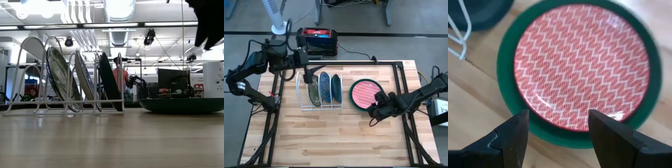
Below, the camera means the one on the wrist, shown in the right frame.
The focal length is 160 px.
**Question:** How far sideways must you move the gripper to be aligned with the dark green plate at x=507, y=65? [mm] A rough figure will do. Just the number. Count right as positive.
**Answer:** -74

